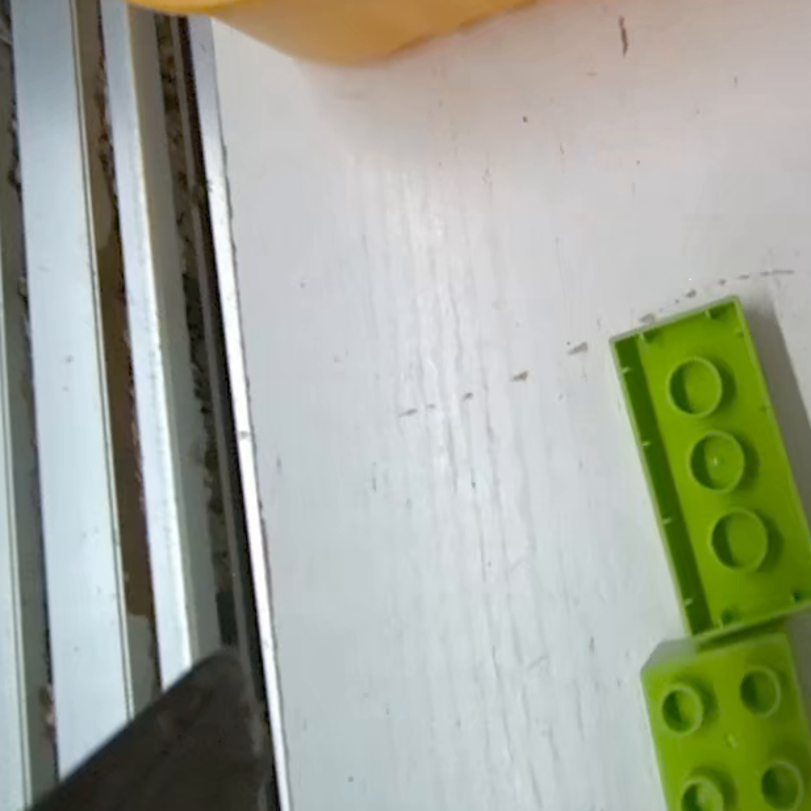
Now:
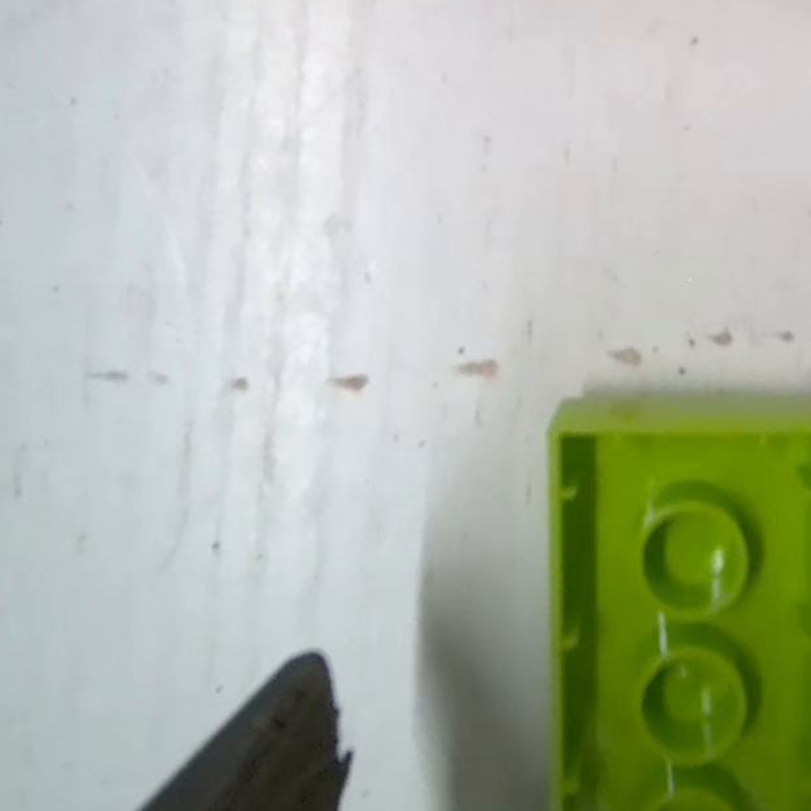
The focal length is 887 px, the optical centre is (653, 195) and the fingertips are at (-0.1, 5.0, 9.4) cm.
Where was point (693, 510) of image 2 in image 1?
[689, 361]
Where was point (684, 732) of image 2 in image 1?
[717, 479]
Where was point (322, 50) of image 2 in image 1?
[474, 225]
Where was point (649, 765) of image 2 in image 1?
[706, 501]
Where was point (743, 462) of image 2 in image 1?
[706, 334]
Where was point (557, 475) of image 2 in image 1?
[620, 363]
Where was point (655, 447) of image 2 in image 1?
[663, 339]
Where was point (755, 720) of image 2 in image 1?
[753, 466]
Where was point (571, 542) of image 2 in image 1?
[635, 394]
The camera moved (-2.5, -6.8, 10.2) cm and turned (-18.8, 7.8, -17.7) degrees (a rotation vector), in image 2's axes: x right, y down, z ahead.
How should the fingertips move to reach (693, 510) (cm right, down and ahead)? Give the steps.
Same point in image 1: (689, 361)
Lens distortion: small
With the camera's turn undone = (689, 361) rotated by (18.8, -7.8, 17.7) degrees = (562, 56)
Disparity in y = 56 - 510 = -454 px
Pixels from centre = 56 - 195 = -139 px
Depth = (focal length * move down - pixels from centre * move ahead) / disparity = (887 * (-6.8) - (-139) * 10.2) / (-454) = (-6031.6 - (-1417.8)) / (-454) = -4613.8 / (-454) = 10.2 cm
Right of the camera ~ 0.5 cm
Down from the camera ~ 3.4 cm
Offset = (right, down, depth) - fingertips = (0.5, 3.4, 10.2) - (-0.1, 5.0, 9.4) = (0.6, -1.6, 0.8) cm
Between the fingers? maybe
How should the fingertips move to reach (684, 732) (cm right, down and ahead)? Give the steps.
Same point in image 1: (717, 479)
Lens distortion: small
With the camera's turn undone = (717, 479) rotated by (18.8, -7.8, 17.7) degrees = (555, 171)
Disparity in y = 171 - 732 = -561 px
Pixels from centre = 171 - 195 = -24 px
Depth = (focal length * move down - pixels from centre * move ahead) / disparity = (887 * (-6.8) - (-24) * 10.2) / (-561) = (-6031.6 - (-244.8)) / (-561) = -5786.8 / (-561) = 10.3 cm
Right of the camera ~ 0.4 cm
Down from the camera ~ 5.8 cm
Offset = (right, down, depth) - fingertips = (0.4, 5.8, 10.3) - (-0.1, 5.0, 9.4) = (0.5, 0.8, 0.9) cm
Between the fingers? maybe
